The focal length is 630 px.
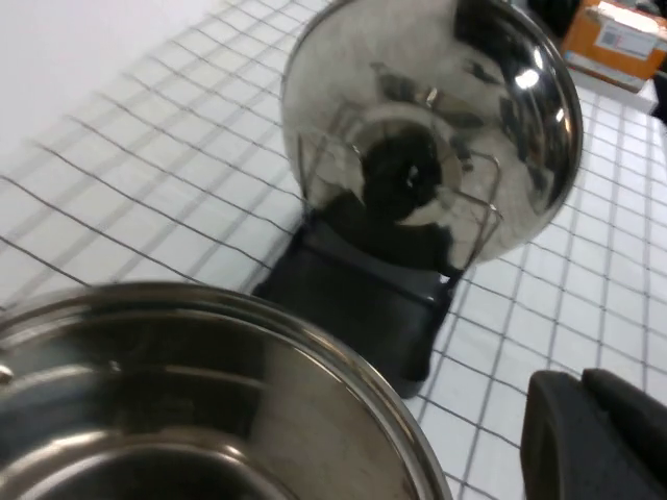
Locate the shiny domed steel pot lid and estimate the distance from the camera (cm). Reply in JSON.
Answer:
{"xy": [438, 109], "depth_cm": 38.1}

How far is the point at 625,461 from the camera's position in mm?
81

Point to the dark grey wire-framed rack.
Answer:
[365,286]

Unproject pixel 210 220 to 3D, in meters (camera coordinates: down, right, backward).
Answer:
(-0.037, -0.100, -0.528)

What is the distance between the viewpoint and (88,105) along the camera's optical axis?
1.918ft

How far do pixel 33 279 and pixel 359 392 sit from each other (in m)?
0.260

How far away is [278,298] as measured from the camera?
0.472m

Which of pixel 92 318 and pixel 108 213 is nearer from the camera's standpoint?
pixel 92 318

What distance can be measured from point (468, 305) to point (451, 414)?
114mm

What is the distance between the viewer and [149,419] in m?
0.340

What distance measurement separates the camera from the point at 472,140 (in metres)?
0.384

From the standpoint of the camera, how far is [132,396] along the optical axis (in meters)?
0.330

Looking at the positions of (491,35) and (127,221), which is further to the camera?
(127,221)

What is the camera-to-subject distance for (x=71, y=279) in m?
0.446

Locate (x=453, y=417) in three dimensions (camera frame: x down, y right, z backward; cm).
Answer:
(10.9, 8.8, -44.9)

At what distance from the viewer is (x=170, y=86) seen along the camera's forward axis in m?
0.645

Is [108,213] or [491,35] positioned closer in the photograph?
[491,35]

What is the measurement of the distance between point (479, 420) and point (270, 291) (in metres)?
0.179
